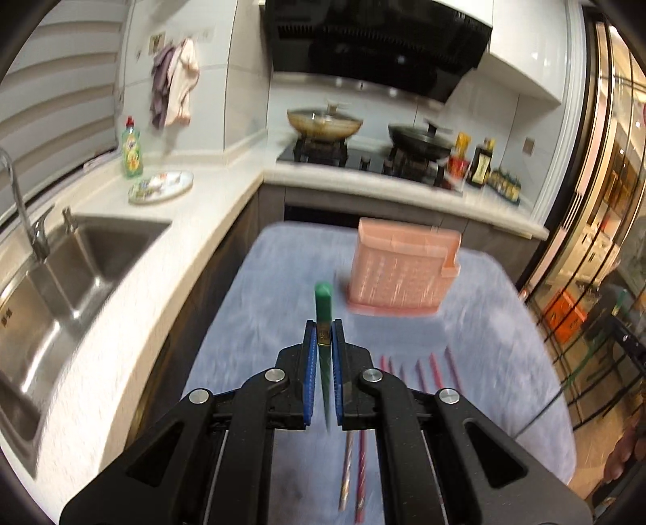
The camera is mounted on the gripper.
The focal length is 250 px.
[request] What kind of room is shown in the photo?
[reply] A kitchen
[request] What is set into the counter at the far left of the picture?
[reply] It is a stainless steel sink.
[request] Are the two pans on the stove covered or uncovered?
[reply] Covered with lids
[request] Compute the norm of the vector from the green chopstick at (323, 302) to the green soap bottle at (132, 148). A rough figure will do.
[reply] approximately 36 inches
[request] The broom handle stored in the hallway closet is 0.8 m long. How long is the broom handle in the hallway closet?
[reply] 0.8 m
